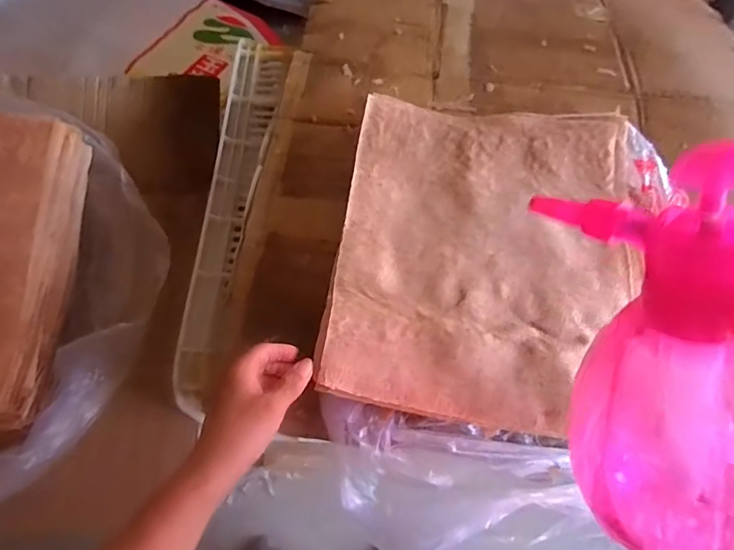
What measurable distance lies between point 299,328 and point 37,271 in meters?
0.326

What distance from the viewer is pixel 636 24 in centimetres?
82.5

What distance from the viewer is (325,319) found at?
0.446 meters

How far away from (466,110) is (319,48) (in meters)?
0.258

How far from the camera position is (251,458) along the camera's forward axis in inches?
13.53

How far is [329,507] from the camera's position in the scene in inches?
48.08

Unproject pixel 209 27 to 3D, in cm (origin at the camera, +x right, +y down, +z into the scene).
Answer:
(-51.8, -81.1, 151.2)

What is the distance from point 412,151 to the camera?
1.932 feet

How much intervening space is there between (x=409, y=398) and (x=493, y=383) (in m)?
0.082

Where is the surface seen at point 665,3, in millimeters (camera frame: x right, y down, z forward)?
(536, -491, 887)

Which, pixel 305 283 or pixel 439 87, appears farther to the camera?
pixel 439 87

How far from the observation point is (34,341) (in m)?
0.520

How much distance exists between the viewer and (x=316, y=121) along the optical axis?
644 mm

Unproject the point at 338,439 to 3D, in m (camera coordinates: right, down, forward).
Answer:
(-0.029, 0.163, 0.460)

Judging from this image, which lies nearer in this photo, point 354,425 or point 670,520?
point 670,520

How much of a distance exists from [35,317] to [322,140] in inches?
16.38

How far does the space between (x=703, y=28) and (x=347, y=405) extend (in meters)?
0.892

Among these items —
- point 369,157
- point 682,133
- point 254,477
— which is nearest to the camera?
point 369,157

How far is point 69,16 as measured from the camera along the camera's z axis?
131.2 cm

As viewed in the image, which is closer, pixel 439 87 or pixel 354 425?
pixel 354 425

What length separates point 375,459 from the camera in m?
0.442

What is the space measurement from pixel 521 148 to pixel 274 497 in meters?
1.075

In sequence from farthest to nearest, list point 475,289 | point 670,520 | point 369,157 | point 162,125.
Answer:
point 162,125 → point 369,157 → point 475,289 → point 670,520
